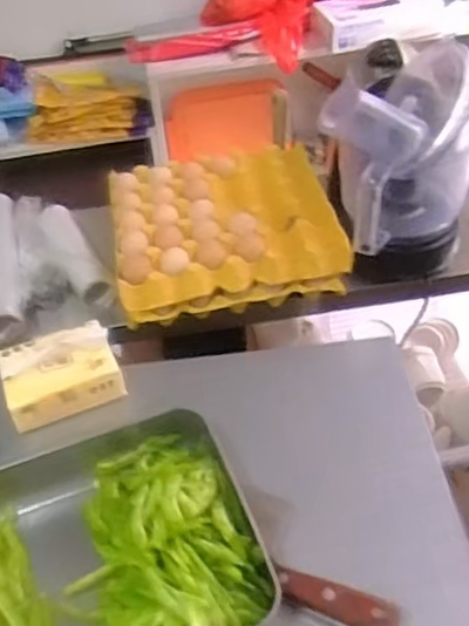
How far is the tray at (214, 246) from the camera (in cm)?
96.3
